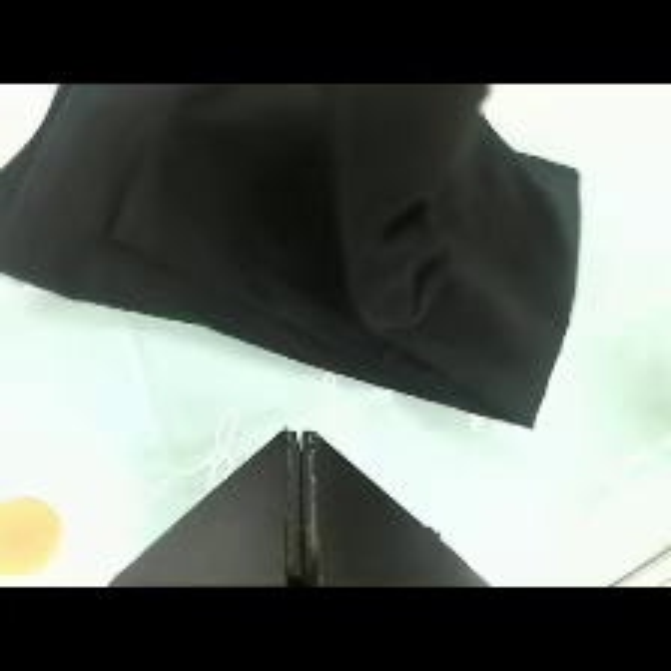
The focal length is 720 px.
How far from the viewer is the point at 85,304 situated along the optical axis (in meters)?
0.365

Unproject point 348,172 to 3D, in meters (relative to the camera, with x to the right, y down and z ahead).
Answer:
(0.022, -0.105, 0.433)

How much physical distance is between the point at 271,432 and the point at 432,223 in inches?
6.70

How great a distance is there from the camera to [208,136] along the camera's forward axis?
394mm

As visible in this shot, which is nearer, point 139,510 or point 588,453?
point 139,510

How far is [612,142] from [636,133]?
28 millimetres

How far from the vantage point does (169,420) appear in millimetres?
378

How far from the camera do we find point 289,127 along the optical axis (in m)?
0.416

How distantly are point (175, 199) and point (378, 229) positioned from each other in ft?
0.414

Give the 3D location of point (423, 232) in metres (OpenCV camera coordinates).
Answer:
(0.070, -0.073, 0.454)

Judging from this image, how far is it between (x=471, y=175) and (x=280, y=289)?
161 mm

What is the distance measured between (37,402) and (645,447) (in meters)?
0.421

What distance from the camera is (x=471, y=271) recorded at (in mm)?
467

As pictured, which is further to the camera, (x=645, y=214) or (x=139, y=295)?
(x=645, y=214)

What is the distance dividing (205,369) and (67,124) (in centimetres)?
14.4

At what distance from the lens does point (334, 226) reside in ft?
1.399

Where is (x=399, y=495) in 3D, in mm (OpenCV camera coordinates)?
(53, 90, 436)

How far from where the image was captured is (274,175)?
411mm

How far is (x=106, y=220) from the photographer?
0.369 metres

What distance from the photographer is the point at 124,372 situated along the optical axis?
14.58 inches
